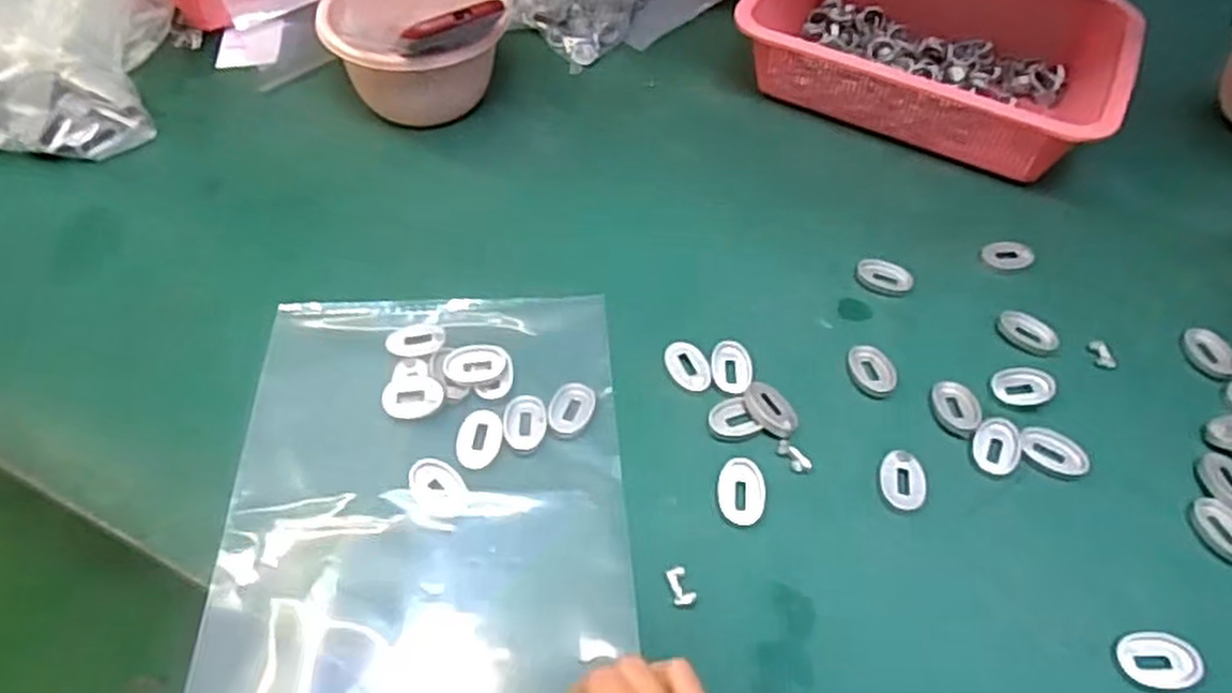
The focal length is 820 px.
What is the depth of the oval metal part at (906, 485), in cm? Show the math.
Endpoints: (903, 451), (903, 512)
True size ≈ 3.6 cm
Size in pixels = 512 − 451 = 61 px
Distance from the camera = focal length × true size ÷ size in pixels = 820 × 3.6 ÷ 61 = 48.4 cm
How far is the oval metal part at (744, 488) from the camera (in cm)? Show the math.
Endpoints: (741, 457), (741, 527)
True size ≈ 4.1 cm
Size in pixels = 527 − 457 = 70 px
Distance from the camera = focal length × true size ÷ size in pixels = 820 × 4.1 ÷ 70 = 48.0 cm
